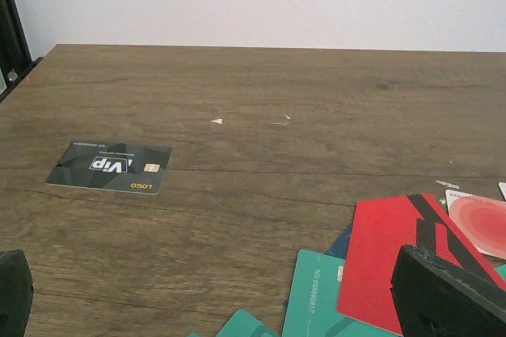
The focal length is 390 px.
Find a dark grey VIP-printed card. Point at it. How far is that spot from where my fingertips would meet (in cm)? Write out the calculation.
Where the fingertips would meet: pixel (211, 274), depth ≈ 9.5 cm
Dark grey VIP-printed card: pixel (110, 165), depth ≈ 30.4 cm
Forward = object depth - fingertip depth = 30.4 - 9.5 = 20.9 cm
Right of the fingertips ≈ -7.7 cm
Down from the fingertips ≈ -0.8 cm
Distance = √(forward² + right² + down²) = √(20.9² + (-7.7)² + (-0.8)²) = 22.3 cm
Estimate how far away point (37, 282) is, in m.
0.220
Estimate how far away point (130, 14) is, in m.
0.470
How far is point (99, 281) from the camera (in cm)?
22.1
